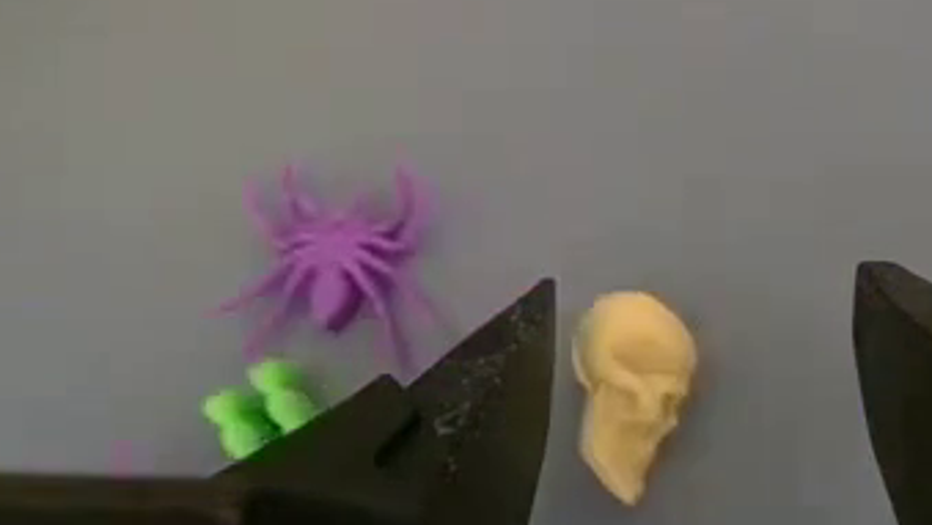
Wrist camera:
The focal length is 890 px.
- how wide would u say the cream skull is
- 1.3 cm.
- How long is it, the cream skull?
- 2.2 cm.
- Judging from the image, how far is the purple spider at [347, 251] from the cream skull at [633, 353]?
- 4.3 cm.
